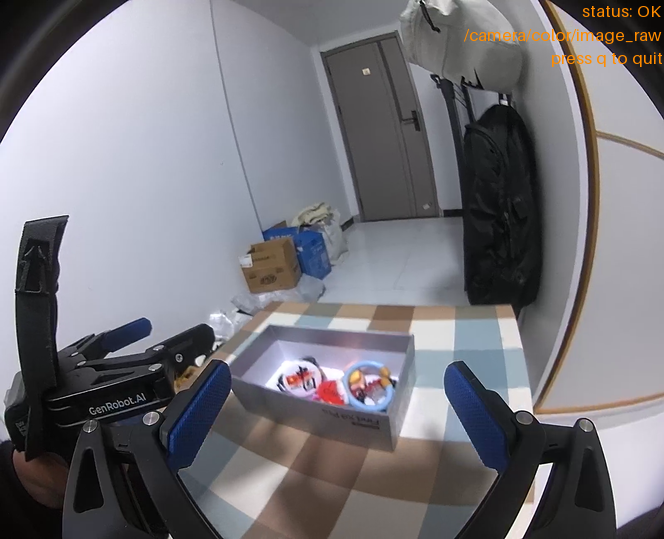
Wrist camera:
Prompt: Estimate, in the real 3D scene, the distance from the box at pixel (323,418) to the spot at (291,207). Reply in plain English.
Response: Looks like 1.73 m.

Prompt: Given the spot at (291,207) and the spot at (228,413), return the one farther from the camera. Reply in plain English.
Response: The spot at (291,207), it's more distant.

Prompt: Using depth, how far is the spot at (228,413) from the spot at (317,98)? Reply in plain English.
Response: roughly 2.65 m

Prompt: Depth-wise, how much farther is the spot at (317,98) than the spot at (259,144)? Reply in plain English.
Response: Approximately 0.60 m.

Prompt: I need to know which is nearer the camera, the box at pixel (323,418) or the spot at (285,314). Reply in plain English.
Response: The box at pixel (323,418) is closest.

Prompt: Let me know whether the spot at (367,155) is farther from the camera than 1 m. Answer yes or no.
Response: yes

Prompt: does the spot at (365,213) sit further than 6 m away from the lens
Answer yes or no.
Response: no

